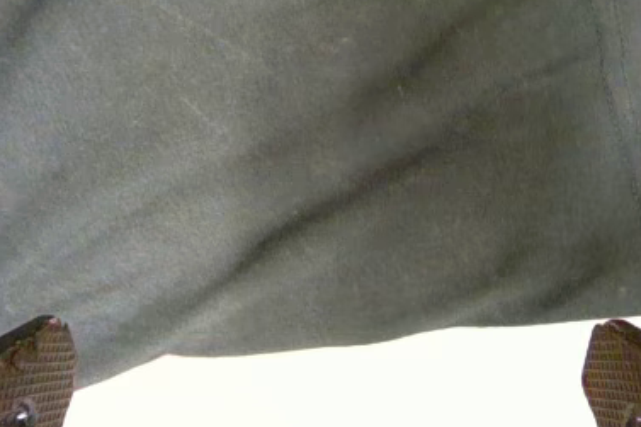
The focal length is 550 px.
the dark fabric at (293, 104) side relative to gripper (left/right) = left
distance from camera to the dark fabric at (293, 104) (inches) = 7.7
